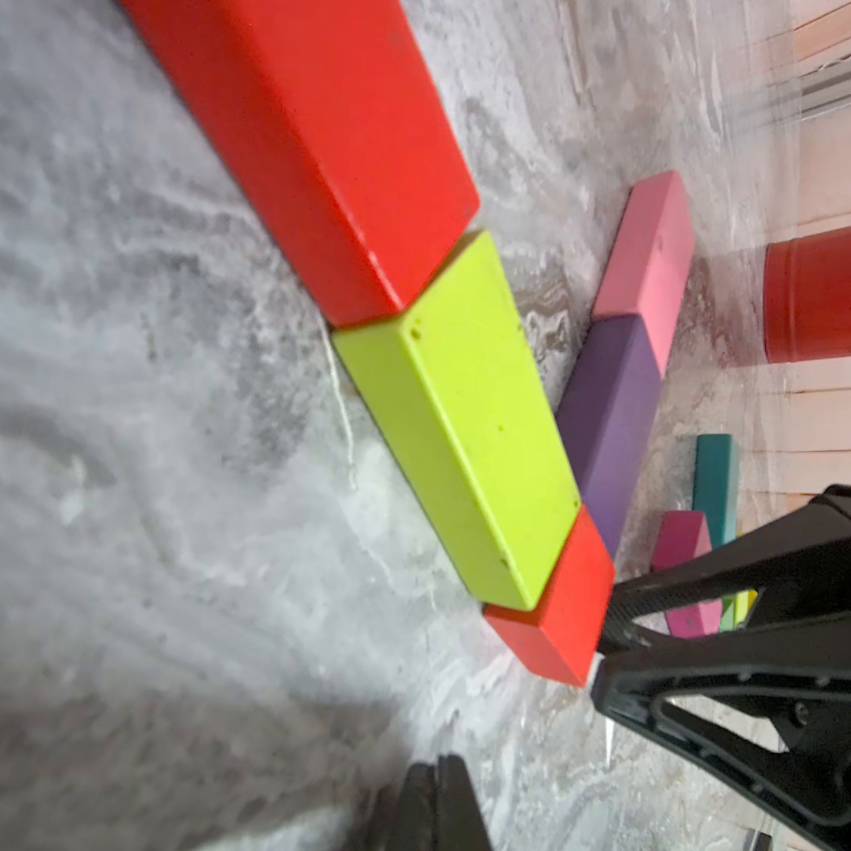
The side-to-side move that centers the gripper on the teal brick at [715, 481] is 13.2 cm to the right.
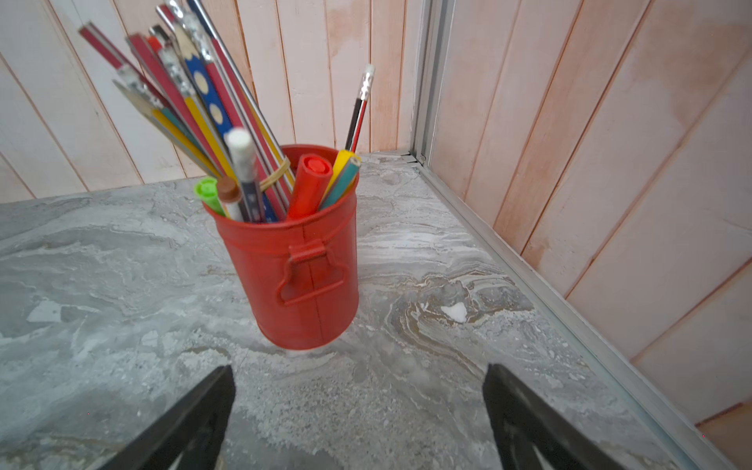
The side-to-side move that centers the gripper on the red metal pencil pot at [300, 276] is 3.6 cm to the left.
